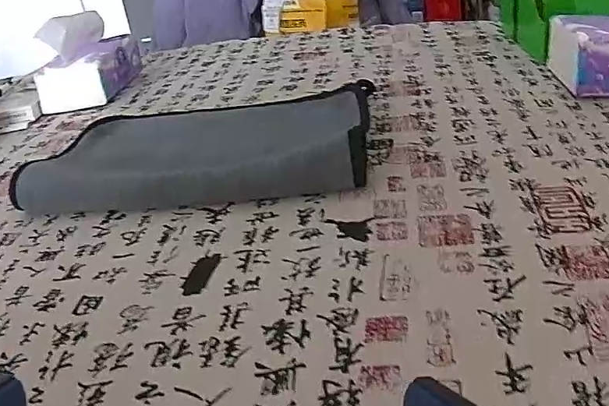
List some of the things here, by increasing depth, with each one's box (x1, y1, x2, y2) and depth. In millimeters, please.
1. small black object: [182, 254, 223, 296], 365 mm
2. gray folded cloth: [10, 81, 374, 215], 409 mm
3. purple tissue box: [34, 35, 143, 115], 711 mm

